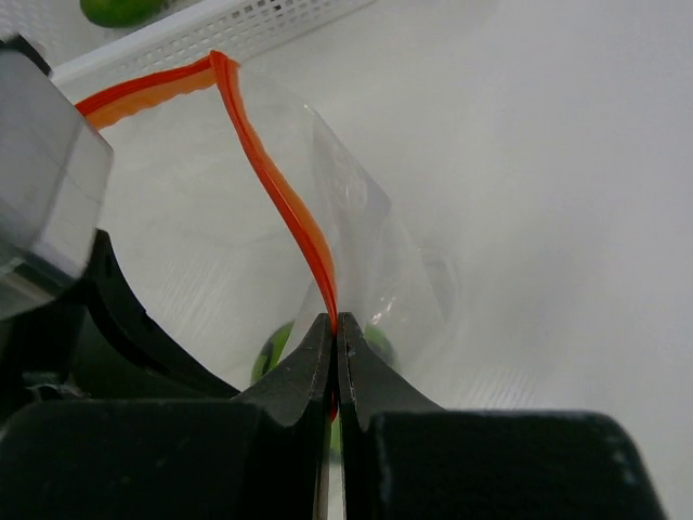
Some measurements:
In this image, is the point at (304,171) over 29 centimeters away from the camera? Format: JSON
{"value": true}

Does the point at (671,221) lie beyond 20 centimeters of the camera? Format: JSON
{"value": true}

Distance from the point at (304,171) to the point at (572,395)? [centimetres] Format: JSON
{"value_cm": 27.1}

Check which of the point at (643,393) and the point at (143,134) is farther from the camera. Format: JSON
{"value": "point at (143,134)"}

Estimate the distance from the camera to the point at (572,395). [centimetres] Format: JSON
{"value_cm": 30.7}

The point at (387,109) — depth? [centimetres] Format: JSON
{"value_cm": 37.1}

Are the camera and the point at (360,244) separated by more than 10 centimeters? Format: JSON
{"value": true}

